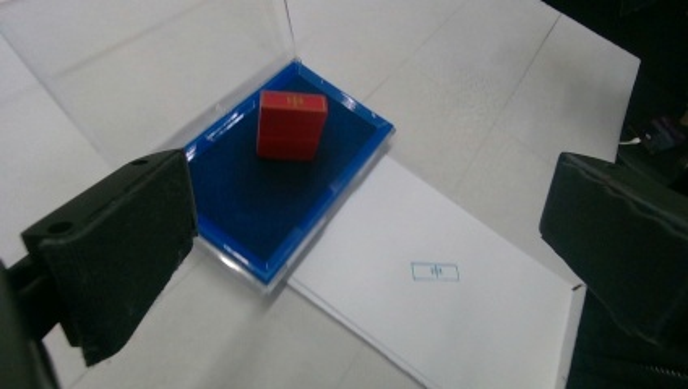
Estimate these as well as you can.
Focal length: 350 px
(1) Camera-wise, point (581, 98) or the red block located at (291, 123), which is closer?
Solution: the red block located at (291, 123)
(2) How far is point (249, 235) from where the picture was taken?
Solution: approx. 175 mm
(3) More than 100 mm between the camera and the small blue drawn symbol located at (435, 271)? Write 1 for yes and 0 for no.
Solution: 1
